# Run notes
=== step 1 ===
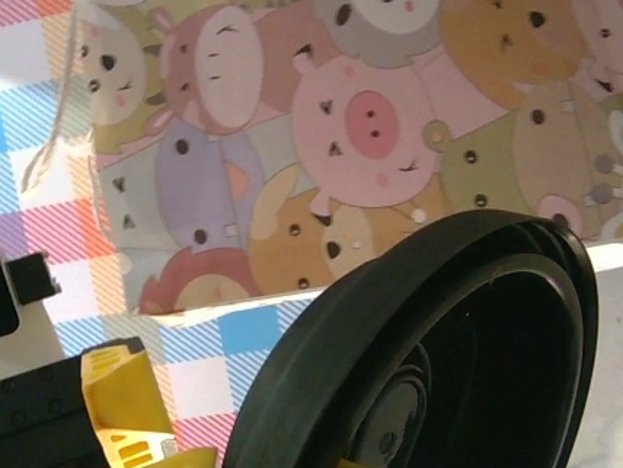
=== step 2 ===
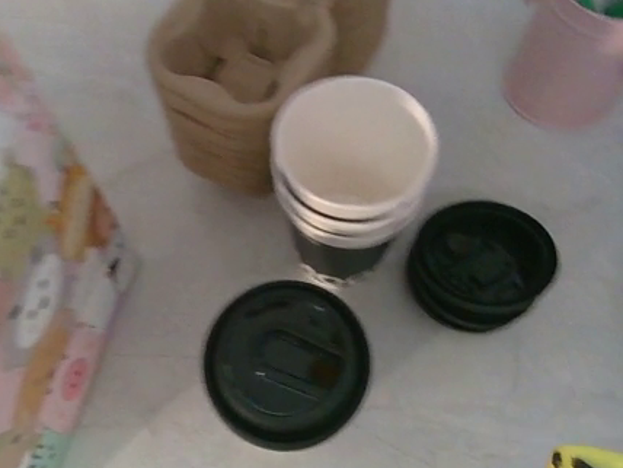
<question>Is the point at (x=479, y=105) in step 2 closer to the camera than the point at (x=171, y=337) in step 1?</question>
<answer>yes</answer>
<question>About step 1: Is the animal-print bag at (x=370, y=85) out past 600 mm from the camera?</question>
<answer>no</answer>
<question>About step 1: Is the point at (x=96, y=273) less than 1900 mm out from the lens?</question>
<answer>yes</answer>
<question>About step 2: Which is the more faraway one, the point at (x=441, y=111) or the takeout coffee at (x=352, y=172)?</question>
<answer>the point at (x=441, y=111)</answer>
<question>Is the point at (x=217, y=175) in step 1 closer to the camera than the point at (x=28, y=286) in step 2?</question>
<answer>yes</answer>
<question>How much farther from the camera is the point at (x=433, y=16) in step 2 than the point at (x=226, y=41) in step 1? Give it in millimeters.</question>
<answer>332 mm</answer>
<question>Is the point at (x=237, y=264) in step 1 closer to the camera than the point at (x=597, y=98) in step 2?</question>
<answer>yes</answer>
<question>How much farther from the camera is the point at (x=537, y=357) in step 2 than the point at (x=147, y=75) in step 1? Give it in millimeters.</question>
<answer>189 mm</answer>
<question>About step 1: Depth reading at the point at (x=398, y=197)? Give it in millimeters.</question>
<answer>230 mm</answer>
